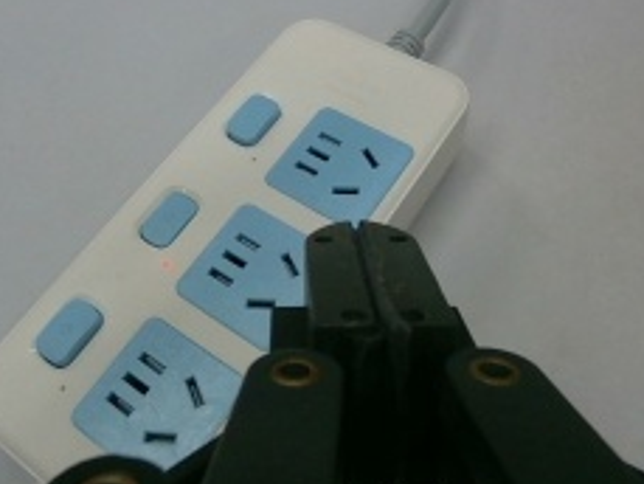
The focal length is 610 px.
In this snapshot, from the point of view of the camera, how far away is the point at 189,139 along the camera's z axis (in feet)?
0.642

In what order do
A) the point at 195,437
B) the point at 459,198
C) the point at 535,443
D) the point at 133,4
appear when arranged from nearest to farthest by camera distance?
the point at 535,443 < the point at 195,437 < the point at 459,198 < the point at 133,4

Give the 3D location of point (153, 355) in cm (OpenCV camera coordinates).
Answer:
(-4.5, 3.1, 16.3)

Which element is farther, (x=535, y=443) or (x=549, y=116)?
(x=549, y=116)

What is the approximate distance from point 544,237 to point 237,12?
0.160 m

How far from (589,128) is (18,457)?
0.212 m

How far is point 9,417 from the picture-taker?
15.8 centimetres

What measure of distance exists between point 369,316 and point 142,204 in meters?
0.121

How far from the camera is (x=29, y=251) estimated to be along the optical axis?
214mm

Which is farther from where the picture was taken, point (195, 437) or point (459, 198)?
point (459, 198)

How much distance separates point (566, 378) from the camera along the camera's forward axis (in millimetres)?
183

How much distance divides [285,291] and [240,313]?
0.045 feet

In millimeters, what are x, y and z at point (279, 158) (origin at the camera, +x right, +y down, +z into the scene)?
(-13, -26, 188)

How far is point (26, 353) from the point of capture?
16.6 cm

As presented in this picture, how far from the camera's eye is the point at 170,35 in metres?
0.260

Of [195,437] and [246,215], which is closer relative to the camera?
[195,437]

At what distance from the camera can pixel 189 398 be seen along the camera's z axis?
0.519ft

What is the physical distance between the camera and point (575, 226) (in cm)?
20.6

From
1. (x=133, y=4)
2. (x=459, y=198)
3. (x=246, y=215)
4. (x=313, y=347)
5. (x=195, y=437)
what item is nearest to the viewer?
(x=313, y=347)

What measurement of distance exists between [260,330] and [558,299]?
0.315 ft

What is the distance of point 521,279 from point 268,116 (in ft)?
0.317

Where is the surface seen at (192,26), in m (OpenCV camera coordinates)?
(-0.056, -0.093, 0.261)

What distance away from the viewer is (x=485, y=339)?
190 mm
